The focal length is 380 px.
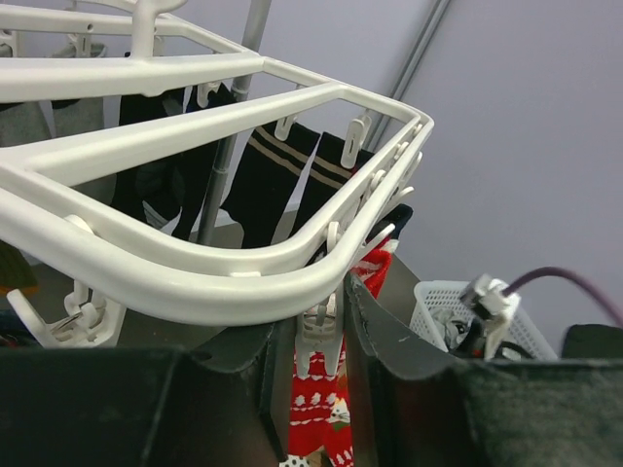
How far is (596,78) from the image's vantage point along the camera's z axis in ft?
2.09

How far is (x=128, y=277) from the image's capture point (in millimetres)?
95

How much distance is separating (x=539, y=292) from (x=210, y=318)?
2.724 feet

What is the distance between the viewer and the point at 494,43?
739mm

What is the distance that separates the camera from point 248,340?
85 millimetres

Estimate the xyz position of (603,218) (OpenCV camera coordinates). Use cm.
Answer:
(50.8, -2.8, 66.6)

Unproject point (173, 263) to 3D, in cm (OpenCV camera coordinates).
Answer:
(-3.9, 0.8, 10.4)

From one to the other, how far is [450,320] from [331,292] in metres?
0.71

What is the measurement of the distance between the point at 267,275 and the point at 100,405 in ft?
0.27

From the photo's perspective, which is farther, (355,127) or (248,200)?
(248,200)

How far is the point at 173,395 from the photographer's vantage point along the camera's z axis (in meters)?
0.04

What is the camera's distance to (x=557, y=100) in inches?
26.85

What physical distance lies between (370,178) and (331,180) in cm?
18.4

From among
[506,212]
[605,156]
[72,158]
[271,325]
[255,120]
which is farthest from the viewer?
[506,212]

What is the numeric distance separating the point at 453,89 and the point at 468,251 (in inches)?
14.15

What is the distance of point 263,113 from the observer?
0.843ft

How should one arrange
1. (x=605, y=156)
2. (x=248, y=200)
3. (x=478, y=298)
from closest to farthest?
(x=478, y=298), (x=248, y=200), (x=605, y=156)

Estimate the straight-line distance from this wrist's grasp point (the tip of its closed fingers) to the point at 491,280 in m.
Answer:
0.26

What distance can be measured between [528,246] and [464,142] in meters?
0.26

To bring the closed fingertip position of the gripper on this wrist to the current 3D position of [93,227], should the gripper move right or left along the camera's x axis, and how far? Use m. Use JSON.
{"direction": "left", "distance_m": 0.063}

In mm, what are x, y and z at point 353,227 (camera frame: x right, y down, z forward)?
(15, -3, 151)

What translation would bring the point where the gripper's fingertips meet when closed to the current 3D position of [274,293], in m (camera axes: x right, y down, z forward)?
(-0.012, -0.004, -0.050)

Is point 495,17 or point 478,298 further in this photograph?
point 495,17

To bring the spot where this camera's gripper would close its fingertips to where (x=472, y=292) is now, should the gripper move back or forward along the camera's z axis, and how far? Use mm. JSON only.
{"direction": "forward", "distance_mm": 203}

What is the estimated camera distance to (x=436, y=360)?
69 mm

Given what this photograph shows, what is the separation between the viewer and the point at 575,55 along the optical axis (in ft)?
2.13

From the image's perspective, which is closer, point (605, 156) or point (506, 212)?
point (605, 156)
